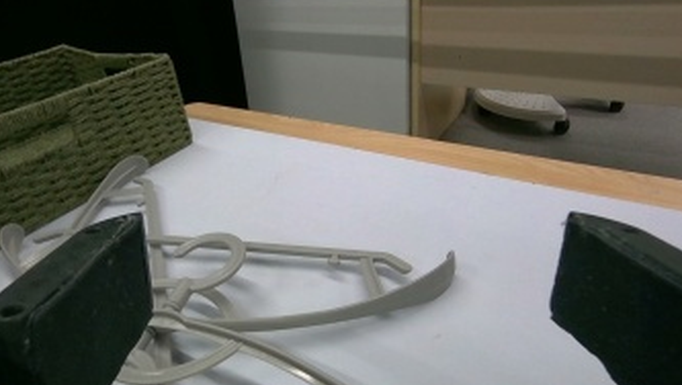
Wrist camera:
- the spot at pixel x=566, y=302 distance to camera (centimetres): 9.2
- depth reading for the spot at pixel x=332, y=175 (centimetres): 49.3
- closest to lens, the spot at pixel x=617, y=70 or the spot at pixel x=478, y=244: spot at pixel x=478, y=244
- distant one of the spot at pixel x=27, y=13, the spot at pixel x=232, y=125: spot at pixel x=27, y=13
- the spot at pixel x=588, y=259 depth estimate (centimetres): 8.6
